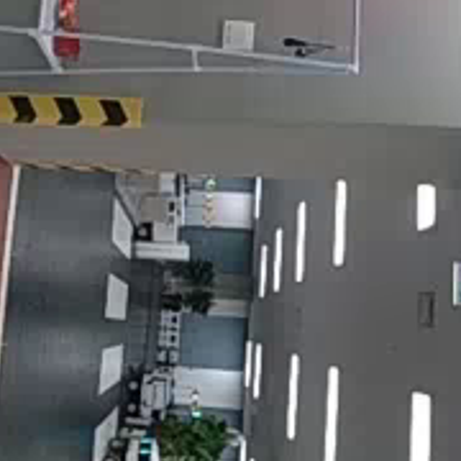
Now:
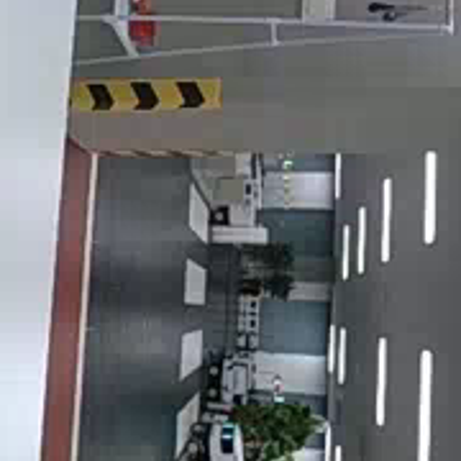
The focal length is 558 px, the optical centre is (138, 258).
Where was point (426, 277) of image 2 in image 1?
[335, 298]
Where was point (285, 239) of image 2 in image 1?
[206, 256]
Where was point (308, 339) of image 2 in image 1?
[226, 354]
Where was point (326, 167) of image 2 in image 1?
[246, 189]
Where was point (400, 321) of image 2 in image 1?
[311, 339]
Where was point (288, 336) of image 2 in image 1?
[206, 352]
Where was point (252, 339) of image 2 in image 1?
[172, 354]
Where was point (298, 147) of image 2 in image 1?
[217, 169]
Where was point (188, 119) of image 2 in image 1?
[109, 136]
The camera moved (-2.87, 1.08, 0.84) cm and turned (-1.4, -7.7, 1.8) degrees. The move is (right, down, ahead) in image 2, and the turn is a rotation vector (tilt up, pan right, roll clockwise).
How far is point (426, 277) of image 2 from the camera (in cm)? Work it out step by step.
In image 1: (335, 298)
Lens distortion: small
Without the rotation = (335, 298) rotated by (1.4, 7.7, -1.8) degrees = (425, 278)
Parallax in x = 425 − 426 = -1 px, too small to triangulate
Depth by eye ≈ 617.9 cm
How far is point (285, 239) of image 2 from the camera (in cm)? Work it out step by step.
In image 1: (206, 256)
Lens distortion: small
Without the rotation = (206, 256) rotated by (1.4, 7.7, -1.8) degrees = (284, 239)
Parallax in x = 284 − 285 = -1 px, too small to triangulate
Depth by eye ≈ 1320.3 cm
